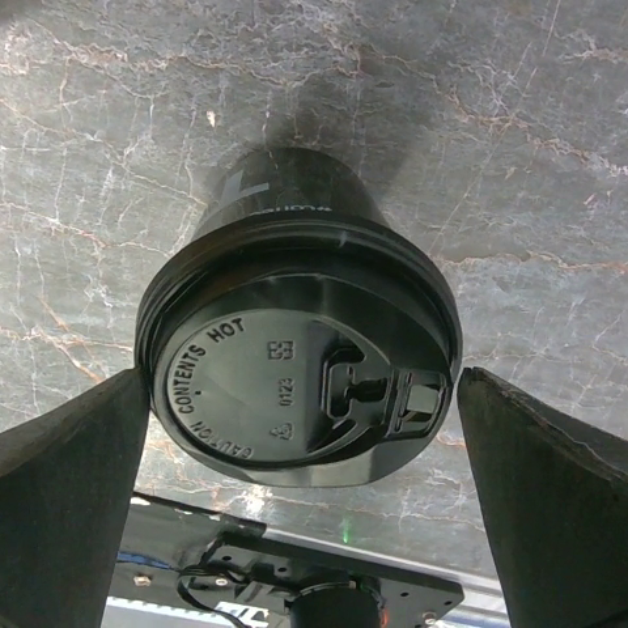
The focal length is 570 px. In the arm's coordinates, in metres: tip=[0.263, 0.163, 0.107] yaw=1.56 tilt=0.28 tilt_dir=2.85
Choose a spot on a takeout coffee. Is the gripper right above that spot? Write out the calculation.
Takeout coffee: at (300, 360)
Going straight down, the gripper lands at: (302, 379)
Gap right in the image ≈ -0.002 m
Gap up in the image ≈ 0.016 m
Image right, in the arm's axes = (cos(yaw), sin(yaw)) = (cos(1.56), sin(1.56)) = (0.011, 1.000)
Image up, in the arm's axes = (-sin(yaw), cos(yaw)) = (-1.000, 0.011)
Move = gap right × image right + gap up × image up = -0.002 × (0.011, 1.000) + 0.016 × (-1.000, 0.011) = (-0.016, -0.002) m
New position = tip + move = (0.263, 0.163) + (-0.016, -0.002) = (0.247, 0.161) m
Distance to move = √((-0.016)² + (-0.002)²) = 0.016 m
Lined up (within 0.02 m)? 0.016 < 0.02, so yes
